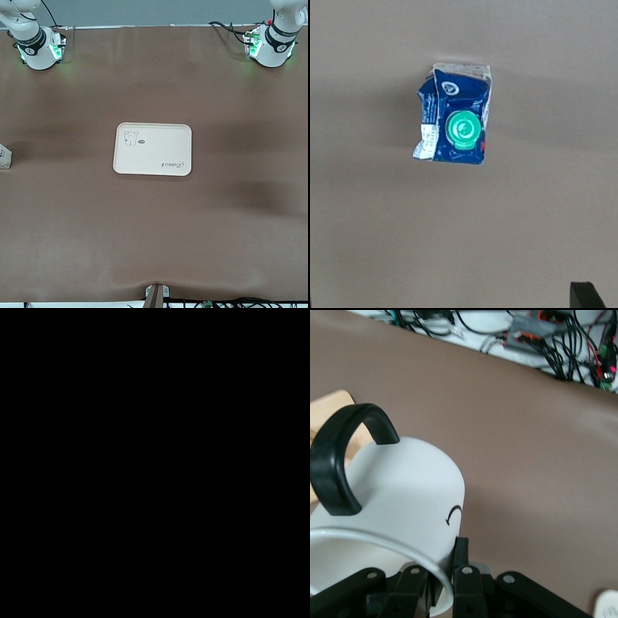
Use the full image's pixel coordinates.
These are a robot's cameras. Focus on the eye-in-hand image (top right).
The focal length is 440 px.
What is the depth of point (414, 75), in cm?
58.8
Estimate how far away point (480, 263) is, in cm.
65.2
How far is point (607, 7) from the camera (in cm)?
56.1
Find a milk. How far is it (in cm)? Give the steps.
Position in the image: (456, 127)
Edges: (422, 110), (486, 115)
Span in the image = √((486 - 422)² + (115 - 110)²) = 64 px
Real span ≈ 6.0 cm
Depth = focal length · real span / span in the image = 440 · 6.0 / 64 = 41.2 cm
